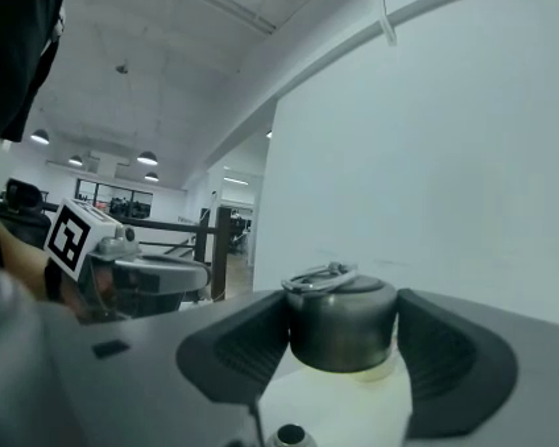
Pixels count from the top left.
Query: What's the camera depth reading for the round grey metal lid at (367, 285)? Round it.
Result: approximately 10 centimetres
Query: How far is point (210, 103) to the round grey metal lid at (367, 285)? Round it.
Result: approximately 522 centimetres
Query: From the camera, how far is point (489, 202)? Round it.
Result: approximately 32 centimetres
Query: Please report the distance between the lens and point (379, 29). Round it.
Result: approximately 63 centimetres
